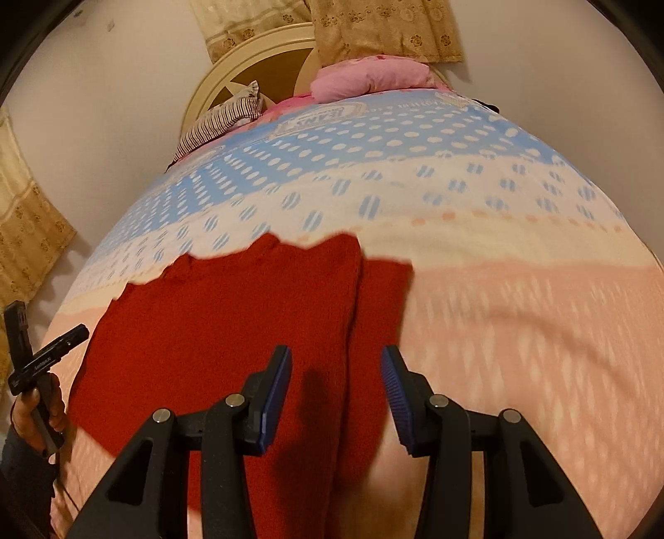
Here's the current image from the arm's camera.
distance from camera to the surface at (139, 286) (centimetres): 29.7
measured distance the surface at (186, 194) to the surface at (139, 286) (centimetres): 38.7
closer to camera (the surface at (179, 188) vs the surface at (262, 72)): surface at (179, 188)
